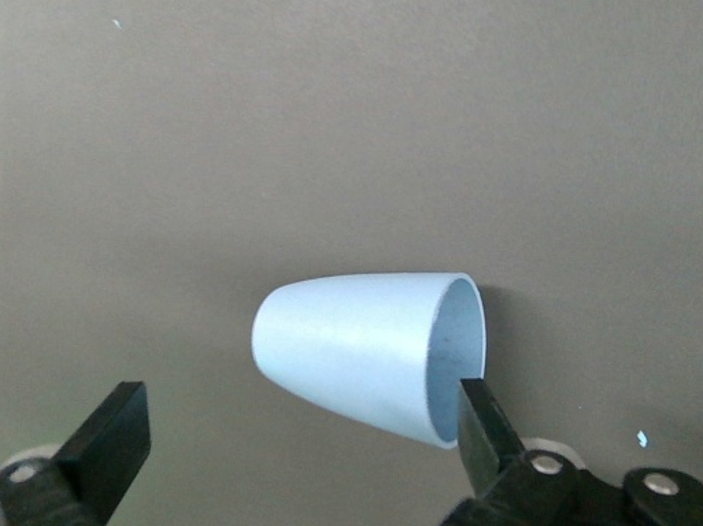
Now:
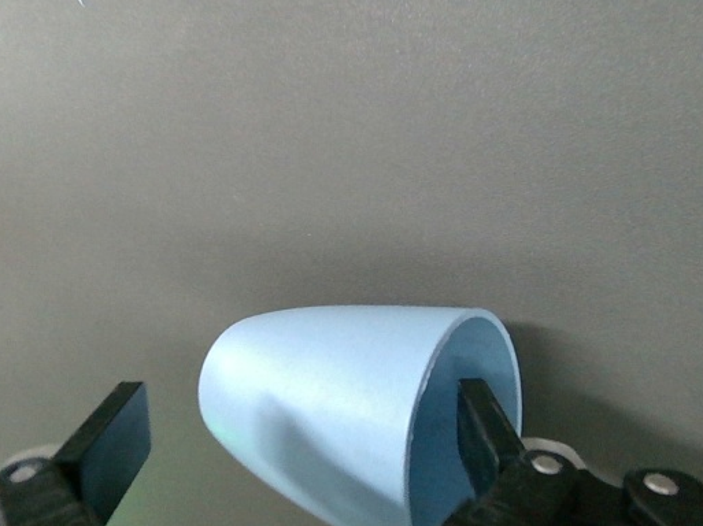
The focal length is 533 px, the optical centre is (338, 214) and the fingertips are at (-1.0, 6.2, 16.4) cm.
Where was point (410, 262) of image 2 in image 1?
[410, 241]
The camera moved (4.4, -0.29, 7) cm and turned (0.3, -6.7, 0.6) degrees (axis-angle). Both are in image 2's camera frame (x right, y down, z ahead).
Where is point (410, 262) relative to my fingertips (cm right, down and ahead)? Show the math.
Same point in image 1: (410, 241)
Lens distortion: small
Corrected for the turn = (410, 241) rotated by (-0.3, 6.7, -0.6) degrees = (475, 243)
Shift in x = 475 - 410 = 65 px
Pixels from centre = 475 - 338 = 137 px
Depth = (focal length × move right - pixels from centre × move ahead) / shift = (533 × 4.4 - 137 × 7) / 65 = (2345.2 - 959) / 65 = 1386.2 / 65 = 21.3 cm
Right of the camera = (x - centre x) × depth / focal length = (410 - 338) × 21.3 / 533 = 2.9 cm
Down from the camera = (y - centre y) × depth / focal length = (262 - 214) × 21.3 / 533 = 1.9 cm
From the fingertips = (right, down, depth) - fingertips = (2.9, 1.9, 21.3) - (-1.0, 6.2, 16.4) = (3.9, -4.3, 4.9) cm
Between the fingers? no
